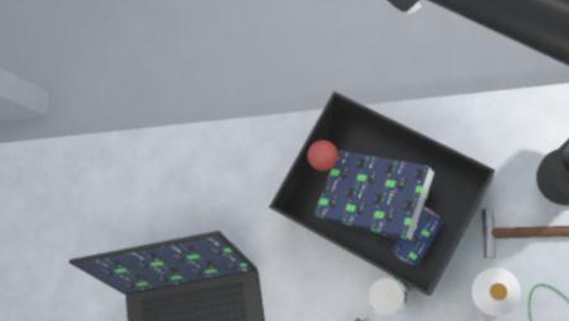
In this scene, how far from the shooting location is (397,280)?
3.757 feet

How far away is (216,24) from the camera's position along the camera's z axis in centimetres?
246.5

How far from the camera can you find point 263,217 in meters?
1.407

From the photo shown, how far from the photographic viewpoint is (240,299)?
53.72 inches

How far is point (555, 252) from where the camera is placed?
3.866 feet

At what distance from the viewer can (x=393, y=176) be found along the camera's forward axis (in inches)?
46.91

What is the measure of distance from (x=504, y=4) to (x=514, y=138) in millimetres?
608

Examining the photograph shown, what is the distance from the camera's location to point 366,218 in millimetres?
1185

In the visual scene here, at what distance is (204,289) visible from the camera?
1.398 m

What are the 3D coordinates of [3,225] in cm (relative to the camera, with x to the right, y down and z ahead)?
(-72.7, 17.4, 162.3)

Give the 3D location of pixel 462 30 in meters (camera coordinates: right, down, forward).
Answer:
(0.679, -0.498, 2.138)

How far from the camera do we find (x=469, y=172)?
4.183ft

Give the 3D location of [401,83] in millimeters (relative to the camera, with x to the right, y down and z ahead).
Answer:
(447, -296, 2165)
